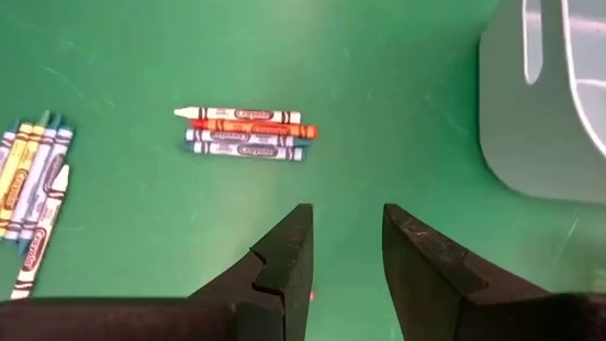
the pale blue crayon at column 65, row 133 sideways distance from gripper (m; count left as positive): +0.194
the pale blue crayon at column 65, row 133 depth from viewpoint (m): 0.254
